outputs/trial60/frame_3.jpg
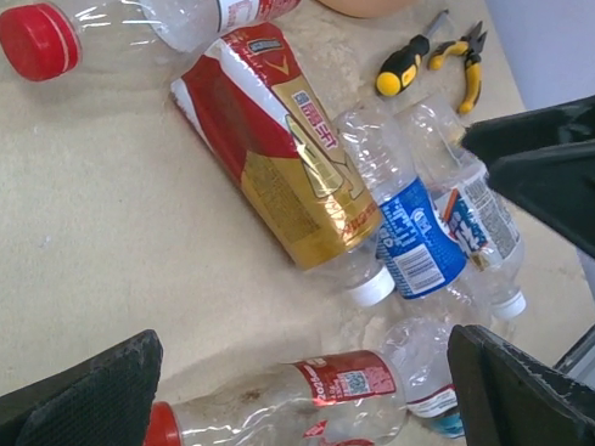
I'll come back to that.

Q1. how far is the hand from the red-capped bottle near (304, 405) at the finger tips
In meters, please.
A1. 0.130

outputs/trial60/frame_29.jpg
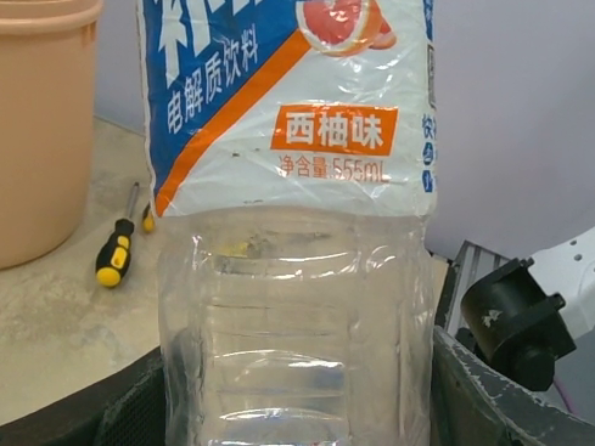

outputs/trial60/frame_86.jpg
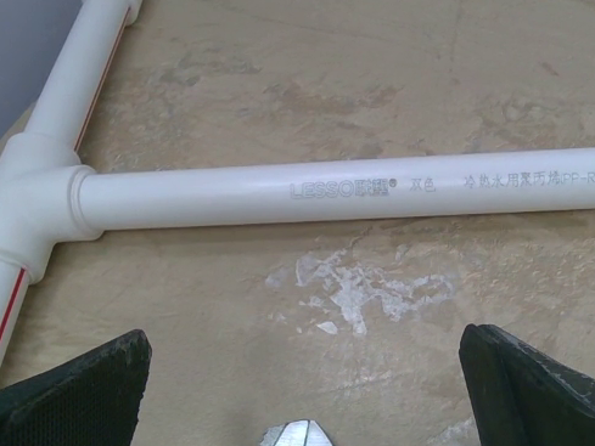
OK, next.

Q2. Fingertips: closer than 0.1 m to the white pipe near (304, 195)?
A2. yes

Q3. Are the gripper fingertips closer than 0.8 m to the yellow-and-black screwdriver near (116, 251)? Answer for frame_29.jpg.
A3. yes

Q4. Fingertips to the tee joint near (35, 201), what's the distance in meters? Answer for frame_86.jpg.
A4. 0.152

